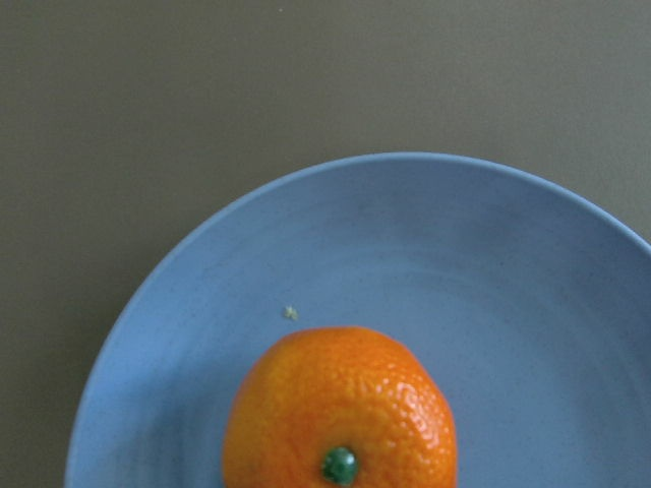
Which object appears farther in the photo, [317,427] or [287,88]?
[287,88]

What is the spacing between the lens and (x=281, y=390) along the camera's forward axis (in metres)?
0.140

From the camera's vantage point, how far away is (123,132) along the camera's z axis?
0.206 m

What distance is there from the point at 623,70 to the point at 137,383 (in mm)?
233

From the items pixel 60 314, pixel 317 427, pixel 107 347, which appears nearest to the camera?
pixel 317 427

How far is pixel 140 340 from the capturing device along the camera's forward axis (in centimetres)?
17.0

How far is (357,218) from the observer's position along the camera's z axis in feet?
0.589

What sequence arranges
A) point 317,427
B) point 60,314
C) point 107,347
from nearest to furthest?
point 317,427
point 107,347
point 60,314

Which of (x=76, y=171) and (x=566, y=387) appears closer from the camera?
(x=566, y=387)

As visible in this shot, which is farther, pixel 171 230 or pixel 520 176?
pixel 171 230

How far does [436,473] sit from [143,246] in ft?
0.462

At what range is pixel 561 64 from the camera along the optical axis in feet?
0.661

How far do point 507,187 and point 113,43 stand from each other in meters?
0.182

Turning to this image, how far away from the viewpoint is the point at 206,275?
0.176m

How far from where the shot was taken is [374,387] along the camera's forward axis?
0.137m

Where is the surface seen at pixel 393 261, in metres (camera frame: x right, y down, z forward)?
(0.026, 0.008, 0.185)

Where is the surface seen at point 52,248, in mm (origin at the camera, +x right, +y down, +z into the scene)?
(-116, 3, 199)

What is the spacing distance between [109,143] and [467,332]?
17.1cm

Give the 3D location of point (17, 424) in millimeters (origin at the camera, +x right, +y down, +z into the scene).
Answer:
(-125, 73, 189)

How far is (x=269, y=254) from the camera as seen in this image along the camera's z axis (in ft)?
0.591

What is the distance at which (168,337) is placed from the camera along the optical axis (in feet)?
0.575

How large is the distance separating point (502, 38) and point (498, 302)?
11.5cm

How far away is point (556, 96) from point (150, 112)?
0.576 feet
